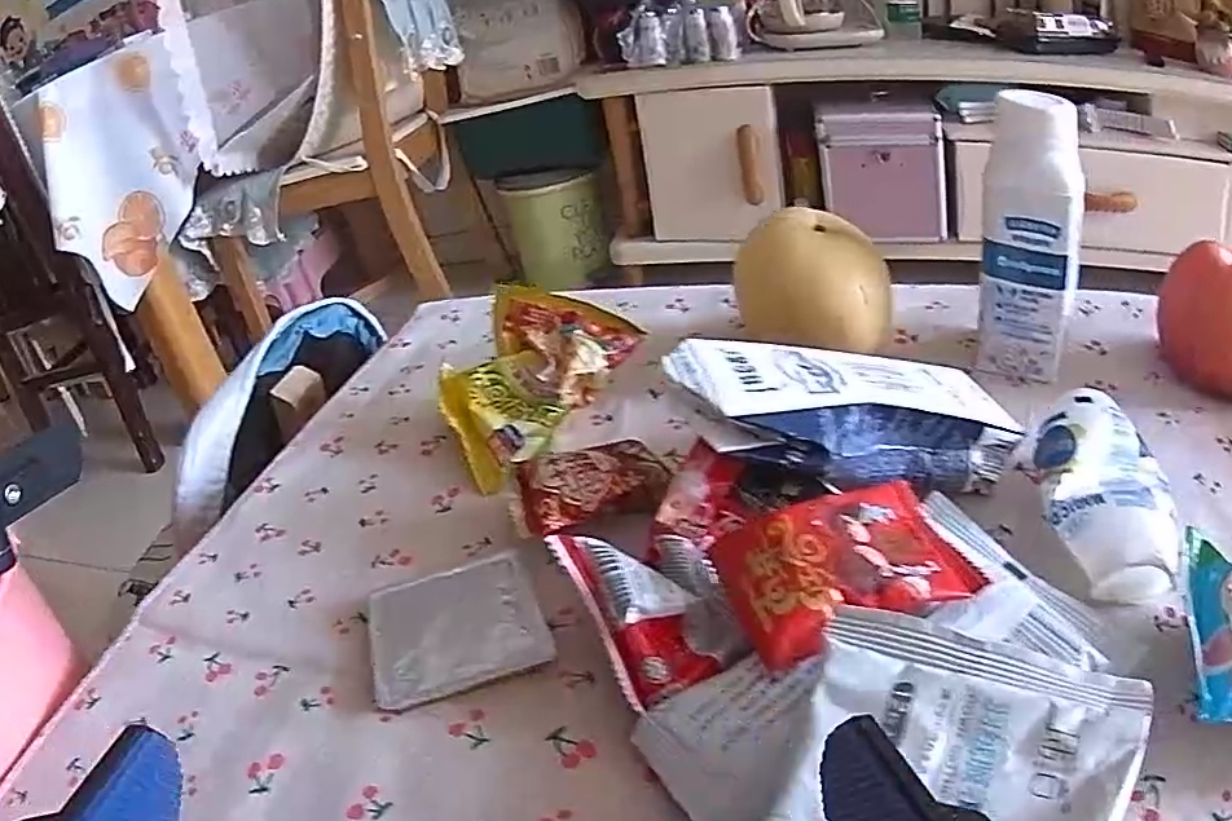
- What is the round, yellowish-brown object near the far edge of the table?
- A pear
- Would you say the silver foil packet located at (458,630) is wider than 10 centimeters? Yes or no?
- No
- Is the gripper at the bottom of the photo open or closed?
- Open
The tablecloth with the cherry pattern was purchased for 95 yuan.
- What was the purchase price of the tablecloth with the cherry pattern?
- The tablecloth was purchased for 95 yuan.
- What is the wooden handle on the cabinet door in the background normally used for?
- Opening and closing the door
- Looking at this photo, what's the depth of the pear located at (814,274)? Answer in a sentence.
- The depth is 32.9 centimeters.
